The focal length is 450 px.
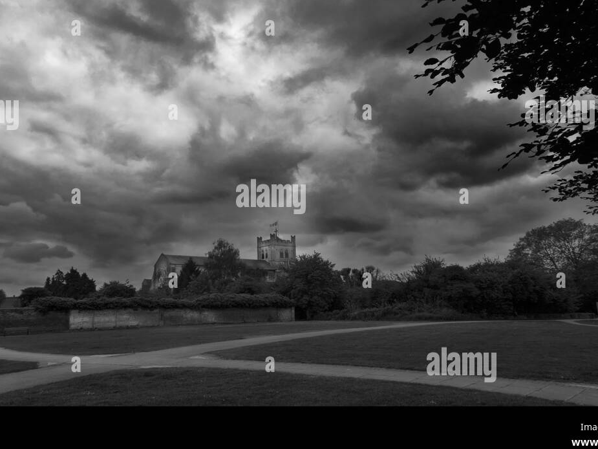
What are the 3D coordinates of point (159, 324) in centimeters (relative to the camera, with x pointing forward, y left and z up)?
(3876, 1230, -879)

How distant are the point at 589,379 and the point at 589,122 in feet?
16.9

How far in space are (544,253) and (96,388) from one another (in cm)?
6904

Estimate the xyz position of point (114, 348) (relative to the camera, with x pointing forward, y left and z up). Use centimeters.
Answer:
(1841, 775, -521)

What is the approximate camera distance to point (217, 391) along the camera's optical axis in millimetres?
8242

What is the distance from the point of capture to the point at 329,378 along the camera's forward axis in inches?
387

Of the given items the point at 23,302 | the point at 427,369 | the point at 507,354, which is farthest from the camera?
the point at 23,302

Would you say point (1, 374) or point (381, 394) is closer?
point (381, 394)

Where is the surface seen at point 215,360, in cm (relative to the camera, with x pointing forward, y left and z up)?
(1387, 262, -423)

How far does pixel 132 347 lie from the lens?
60.2ft

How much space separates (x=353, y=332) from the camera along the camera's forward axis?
23.8 meters

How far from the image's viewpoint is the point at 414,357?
520 inches

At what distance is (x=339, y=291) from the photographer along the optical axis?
5200cm

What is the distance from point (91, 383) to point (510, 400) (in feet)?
26.4

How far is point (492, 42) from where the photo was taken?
5206 mm

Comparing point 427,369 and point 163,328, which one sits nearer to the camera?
point 427,369

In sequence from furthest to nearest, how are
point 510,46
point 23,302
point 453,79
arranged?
1. point 23,302
2. point 510,46
3. point 453,79

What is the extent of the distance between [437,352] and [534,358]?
2.65 meters

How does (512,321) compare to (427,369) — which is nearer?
(427,369)

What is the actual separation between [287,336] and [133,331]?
14172 mm

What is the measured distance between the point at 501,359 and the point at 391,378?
4.37m

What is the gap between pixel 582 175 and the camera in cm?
1084
